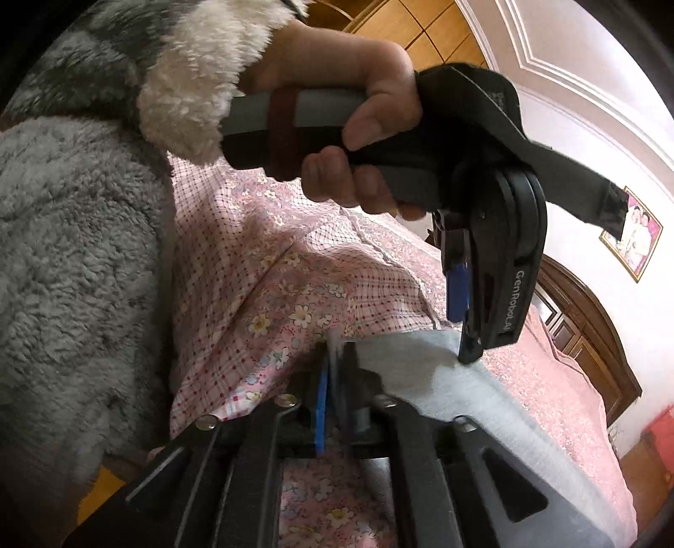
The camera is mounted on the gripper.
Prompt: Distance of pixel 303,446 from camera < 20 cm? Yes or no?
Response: Yes

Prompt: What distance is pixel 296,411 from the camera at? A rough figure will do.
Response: Roughly 8 cm.

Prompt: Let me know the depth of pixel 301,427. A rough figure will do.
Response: It's 7 cm away.

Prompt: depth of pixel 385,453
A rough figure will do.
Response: Roughly 6 cm.

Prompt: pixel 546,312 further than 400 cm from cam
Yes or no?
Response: No

